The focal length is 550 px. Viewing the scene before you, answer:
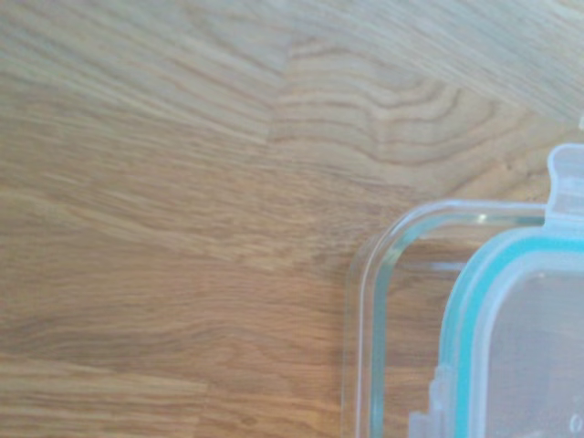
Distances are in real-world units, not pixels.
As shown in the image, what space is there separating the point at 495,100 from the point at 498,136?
1.7 cm

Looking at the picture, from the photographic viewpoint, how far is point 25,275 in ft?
0.651

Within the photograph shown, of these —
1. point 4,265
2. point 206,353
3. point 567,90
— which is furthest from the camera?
point 567,90

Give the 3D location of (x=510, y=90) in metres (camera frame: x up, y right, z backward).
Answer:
(0.062, 0.100, -0.260)

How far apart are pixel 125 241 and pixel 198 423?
7.7 cm

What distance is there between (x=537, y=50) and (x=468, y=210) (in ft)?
0.281

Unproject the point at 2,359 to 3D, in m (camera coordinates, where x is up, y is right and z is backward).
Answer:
(-0.049, -0.106, -0.196)

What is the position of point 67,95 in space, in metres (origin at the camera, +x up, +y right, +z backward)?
(0.047, -0.086, -0.203)

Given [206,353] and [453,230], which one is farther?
[453,230]

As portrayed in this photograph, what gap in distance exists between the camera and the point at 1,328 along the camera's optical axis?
19.6 cm

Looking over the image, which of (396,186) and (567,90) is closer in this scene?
(396,186)

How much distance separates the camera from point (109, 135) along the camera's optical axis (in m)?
0.208

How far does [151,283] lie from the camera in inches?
8.32

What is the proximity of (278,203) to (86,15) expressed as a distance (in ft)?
0.333

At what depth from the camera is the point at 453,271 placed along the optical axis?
25.1cm

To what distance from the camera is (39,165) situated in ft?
0.657

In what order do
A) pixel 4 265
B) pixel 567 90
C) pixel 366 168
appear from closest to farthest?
pixel 4 265 → pixel 366 168 → pixel 567 90

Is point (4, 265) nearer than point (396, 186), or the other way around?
point (4, 265)

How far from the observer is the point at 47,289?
7.90 inches

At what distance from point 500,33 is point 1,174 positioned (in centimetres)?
22.2

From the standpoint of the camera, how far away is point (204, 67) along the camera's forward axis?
218mm

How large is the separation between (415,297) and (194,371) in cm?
10.1

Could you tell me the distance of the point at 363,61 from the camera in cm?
23.8
